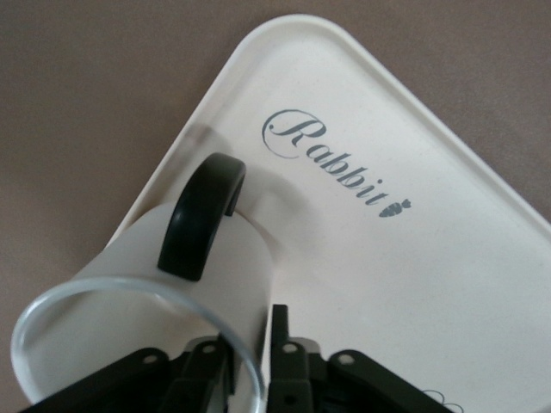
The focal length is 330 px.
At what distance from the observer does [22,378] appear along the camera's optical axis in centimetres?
12.4

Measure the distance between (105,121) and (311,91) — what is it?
0.108 m

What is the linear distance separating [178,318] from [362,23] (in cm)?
18.3

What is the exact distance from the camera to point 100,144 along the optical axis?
17.9cm

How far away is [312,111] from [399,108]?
41 mm

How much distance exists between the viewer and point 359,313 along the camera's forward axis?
204 mm

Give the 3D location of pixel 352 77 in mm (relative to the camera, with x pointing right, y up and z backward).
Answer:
(34, 60, -152)

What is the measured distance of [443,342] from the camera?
0.684ft

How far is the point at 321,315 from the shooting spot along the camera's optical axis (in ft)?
0.677

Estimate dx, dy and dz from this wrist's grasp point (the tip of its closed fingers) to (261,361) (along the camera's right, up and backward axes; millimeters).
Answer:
(4, 5, 38)

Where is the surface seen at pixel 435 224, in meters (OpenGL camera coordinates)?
(0.084, -0.007, -0.178)

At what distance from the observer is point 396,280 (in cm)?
19.3

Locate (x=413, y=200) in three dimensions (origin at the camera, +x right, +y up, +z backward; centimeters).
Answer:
(7.1, 0.5, -17.3)

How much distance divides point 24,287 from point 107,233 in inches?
3.17

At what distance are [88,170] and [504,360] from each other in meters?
0.278

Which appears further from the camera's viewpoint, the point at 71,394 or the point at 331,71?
the point at 331,71

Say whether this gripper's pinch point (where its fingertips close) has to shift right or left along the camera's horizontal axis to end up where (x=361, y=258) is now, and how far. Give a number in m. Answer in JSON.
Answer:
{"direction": "right", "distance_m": 0.057}

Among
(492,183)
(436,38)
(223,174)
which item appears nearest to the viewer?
(223,174)

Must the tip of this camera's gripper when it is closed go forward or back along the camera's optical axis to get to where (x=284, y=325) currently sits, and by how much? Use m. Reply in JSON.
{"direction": "back", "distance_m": 0.024}

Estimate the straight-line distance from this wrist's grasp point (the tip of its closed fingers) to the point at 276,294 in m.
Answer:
0.041

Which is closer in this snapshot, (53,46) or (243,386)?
(243,386)

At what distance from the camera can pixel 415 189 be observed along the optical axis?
171mm

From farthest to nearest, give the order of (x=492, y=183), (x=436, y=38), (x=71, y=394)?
(x=492, y=183)
(x=436, y=38)
(x=71, y=394)

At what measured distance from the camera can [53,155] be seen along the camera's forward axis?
183 millimetres

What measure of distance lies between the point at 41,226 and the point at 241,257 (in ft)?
0.459

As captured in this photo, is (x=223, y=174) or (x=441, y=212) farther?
(x=441, y=212)

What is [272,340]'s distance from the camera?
0.421 ft
